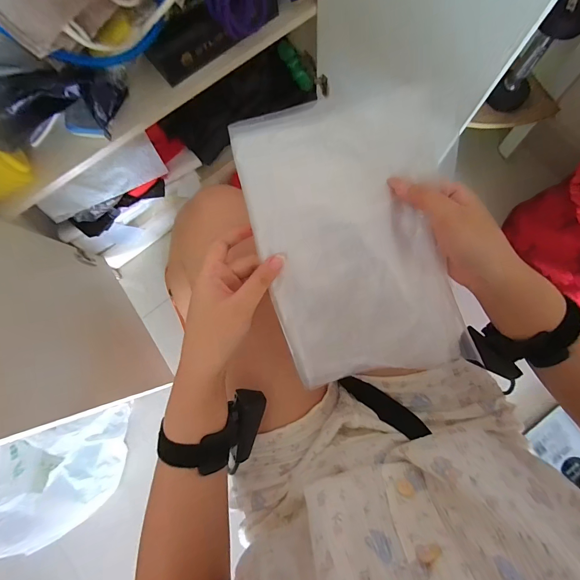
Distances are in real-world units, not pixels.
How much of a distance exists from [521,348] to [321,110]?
29.8cm

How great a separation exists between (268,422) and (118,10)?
621mm

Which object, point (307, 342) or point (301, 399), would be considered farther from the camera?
point (301, 399)

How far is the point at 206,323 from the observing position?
282 mm

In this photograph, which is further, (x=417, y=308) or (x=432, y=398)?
(x=432, y=398)

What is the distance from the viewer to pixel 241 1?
0.504 m

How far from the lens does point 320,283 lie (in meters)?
0.310

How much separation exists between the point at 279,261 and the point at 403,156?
0.144 metres

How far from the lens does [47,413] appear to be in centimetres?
50.4

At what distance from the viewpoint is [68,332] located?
0.566 metres

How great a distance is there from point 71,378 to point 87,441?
0.886ft

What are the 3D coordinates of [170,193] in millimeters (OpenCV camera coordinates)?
(-282, -233, 779)

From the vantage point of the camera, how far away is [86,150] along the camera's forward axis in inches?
25.12

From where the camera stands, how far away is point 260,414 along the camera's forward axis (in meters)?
0.357

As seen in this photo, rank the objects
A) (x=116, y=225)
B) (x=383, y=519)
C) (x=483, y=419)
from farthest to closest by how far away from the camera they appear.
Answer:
(x=116, y=225) > (x=483, y=419) > (x=383, y=519)

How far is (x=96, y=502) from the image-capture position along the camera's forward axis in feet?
2.492

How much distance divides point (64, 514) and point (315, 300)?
76.5 centimetres

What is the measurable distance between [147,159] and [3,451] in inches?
25.67

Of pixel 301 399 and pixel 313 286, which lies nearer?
pixel 313 286

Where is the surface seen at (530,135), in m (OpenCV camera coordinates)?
(0.638, -0.410, 0.796)

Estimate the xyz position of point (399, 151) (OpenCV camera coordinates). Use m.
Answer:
(0.097, -0.121, 0.271)

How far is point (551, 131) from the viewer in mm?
754

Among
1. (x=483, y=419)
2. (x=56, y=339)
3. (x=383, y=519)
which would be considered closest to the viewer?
(x=383, y=519)
